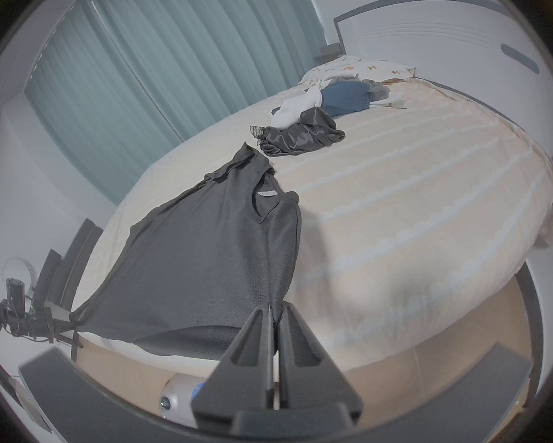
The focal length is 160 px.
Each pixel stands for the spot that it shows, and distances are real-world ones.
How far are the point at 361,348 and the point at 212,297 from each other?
18.5 cm

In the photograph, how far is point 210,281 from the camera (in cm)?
20.4

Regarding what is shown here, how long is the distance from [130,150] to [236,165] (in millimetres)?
1967

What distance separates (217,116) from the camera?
133.7 centimetres

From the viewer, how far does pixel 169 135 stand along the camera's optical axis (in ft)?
4.432

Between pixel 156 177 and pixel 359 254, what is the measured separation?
1075mm

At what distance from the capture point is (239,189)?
310mm

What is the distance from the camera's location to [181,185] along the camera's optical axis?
20.50 inches

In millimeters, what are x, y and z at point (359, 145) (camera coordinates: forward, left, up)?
(302, -178, 161)

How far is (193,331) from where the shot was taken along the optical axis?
0.163m

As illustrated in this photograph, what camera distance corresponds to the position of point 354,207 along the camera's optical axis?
0.723 ft

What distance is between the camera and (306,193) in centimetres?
27.1

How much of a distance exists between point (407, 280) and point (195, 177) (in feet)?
1.979

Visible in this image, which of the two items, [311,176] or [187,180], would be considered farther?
[187,180]

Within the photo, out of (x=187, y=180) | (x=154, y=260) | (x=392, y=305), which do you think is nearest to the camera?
(x=392, y=305)

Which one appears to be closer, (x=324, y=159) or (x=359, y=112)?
(x=324, y=159)

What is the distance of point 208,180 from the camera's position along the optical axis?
1.333 feet

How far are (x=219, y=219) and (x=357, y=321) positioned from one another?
256mm

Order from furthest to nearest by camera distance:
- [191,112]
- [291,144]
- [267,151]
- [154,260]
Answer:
[191,112], [267,151], [291,144], [154,260]

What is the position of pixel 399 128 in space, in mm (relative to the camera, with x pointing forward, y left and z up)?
(292, -297, 221)

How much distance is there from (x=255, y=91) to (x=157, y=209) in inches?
56.52

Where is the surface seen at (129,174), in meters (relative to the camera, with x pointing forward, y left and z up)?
(1.526, 1.874, 0.613)

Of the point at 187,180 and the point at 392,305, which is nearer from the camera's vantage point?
the point at 392,305
